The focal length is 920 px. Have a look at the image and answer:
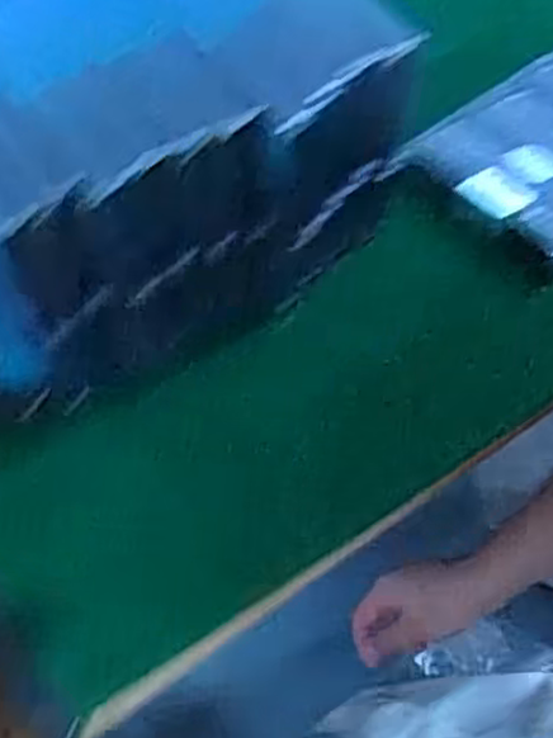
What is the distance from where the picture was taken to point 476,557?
58.6 cm

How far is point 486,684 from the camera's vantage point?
59.6 centimetres

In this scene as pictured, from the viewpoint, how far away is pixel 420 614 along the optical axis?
0.611 metres

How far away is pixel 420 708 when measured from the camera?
0.565 metres

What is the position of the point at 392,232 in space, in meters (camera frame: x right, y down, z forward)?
(0.054, -0.062, 0.431)

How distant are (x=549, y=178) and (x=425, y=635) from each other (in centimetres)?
33.0

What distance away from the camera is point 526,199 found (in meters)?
0.431

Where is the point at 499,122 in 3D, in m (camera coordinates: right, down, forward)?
(0.110, -0.120, 0.466)

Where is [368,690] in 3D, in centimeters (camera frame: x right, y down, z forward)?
(6.3, 22.0, 60.5)

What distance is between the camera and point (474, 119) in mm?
466

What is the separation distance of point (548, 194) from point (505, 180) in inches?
0.82

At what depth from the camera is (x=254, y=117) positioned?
33.7cm

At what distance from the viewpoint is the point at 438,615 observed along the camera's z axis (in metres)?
0.611

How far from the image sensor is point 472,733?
0.552 meters

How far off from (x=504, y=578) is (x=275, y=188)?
12.96 inches
